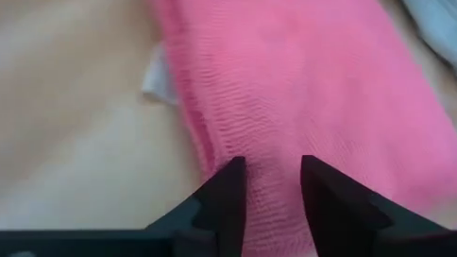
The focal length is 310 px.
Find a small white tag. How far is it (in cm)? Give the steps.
Position in the image: (156, 85)
Opposite edges: (143, 81), (169, 74)
Apparent size = sqrt((169 - 143)^2 + (81 - 74)^2) = 27 px
Physical size ≈ 1.1 cm
Depth = focal length * physical size / apparent size = 310 * 1.1 / 27 = 12.6 cm
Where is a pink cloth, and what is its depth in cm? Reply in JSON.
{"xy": [297, 66], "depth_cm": 14.6}
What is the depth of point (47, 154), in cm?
9.1
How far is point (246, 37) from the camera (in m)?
0.140
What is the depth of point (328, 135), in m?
0.137
